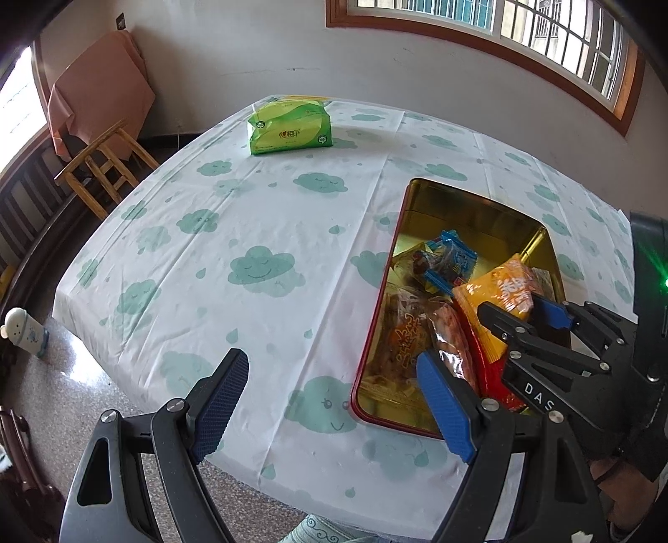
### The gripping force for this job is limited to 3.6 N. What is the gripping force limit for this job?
The gripping force limit is 3.6 N.

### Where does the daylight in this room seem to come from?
The windows

### What depth would a depth sensor at the camera report for the point at 376,84 in cm? Number only.
93.3

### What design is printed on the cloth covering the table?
It has green clouds, some with smiling faces, and small raindrops on a white background.

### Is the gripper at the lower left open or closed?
Open

### If I'm looking through this camera, how far away is the cloud-print tablecloth at pixel 250,233 in cm? Number only.
27.0

### Say whether the point at 181,317 sits closer to the lens than the point at 173,265 does. Answer yes or no.
yes

